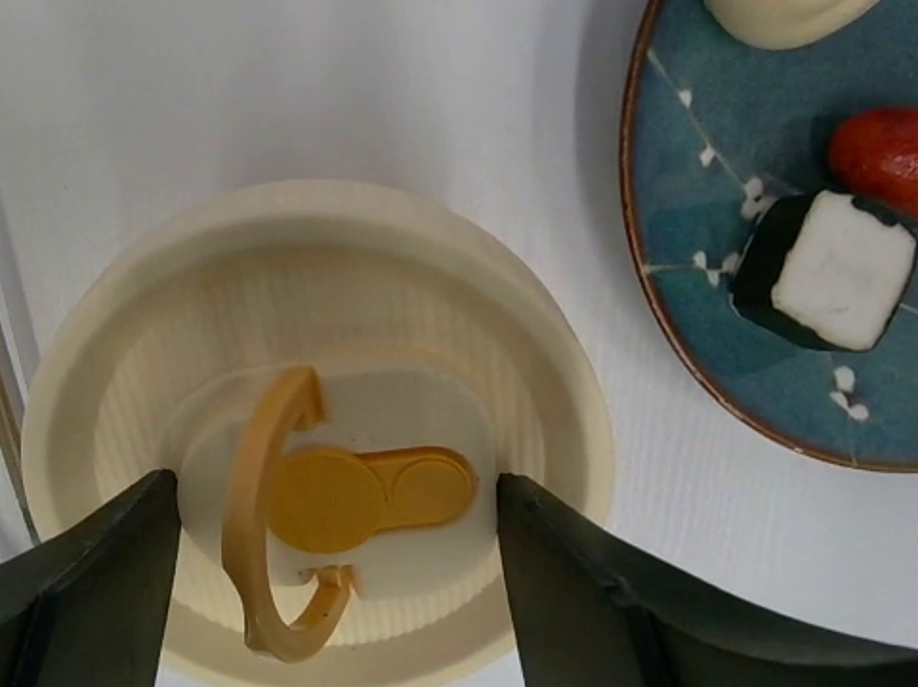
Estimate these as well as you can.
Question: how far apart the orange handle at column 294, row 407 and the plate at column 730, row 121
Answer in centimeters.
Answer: 17.7 cm

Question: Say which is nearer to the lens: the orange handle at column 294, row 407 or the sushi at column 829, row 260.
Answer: the orange handle

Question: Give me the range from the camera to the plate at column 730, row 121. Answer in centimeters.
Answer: 22.4 cm

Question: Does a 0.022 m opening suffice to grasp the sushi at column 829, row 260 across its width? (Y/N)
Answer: N

